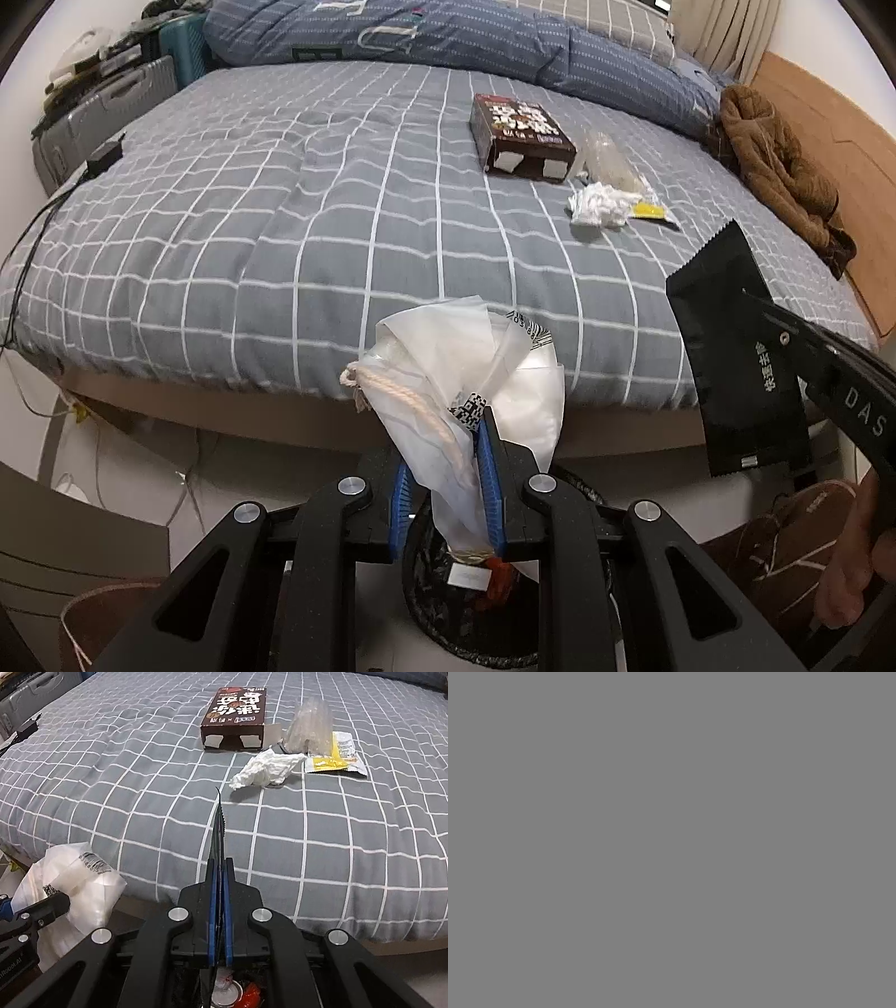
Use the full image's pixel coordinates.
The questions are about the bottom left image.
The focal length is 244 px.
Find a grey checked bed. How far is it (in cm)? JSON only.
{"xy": [334, 845], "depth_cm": 21.8}
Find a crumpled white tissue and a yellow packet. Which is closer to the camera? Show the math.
Crumpled white tissue: pixel (266, 773), depth ≈ 26.8 cm
Yellow packet: pixel (334, 755), depth ≈ 31.1 cm
Depths: 26.8 < 31.1
Closer to the camera: crumpled white tissue
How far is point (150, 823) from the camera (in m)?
0.26
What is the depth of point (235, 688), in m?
0.41
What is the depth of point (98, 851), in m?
0.26
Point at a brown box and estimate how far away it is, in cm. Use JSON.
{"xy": [235, 715], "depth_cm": 33.8}
